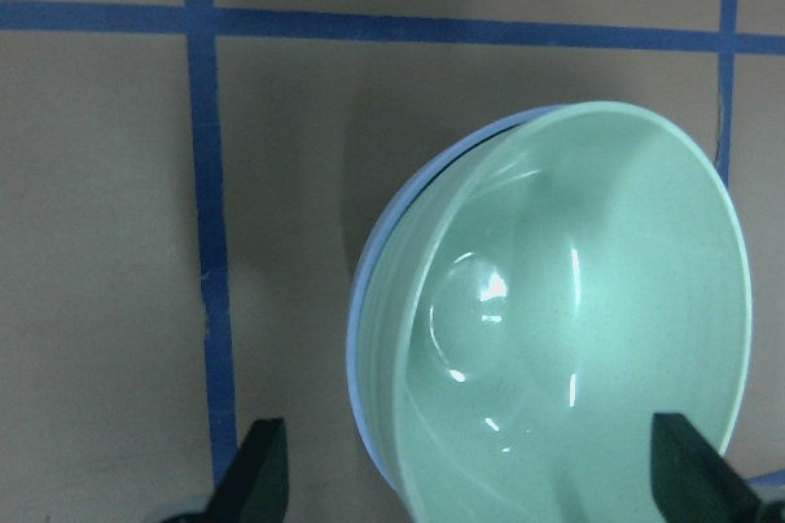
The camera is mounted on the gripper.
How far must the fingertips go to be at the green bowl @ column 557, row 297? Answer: 0.117 meters
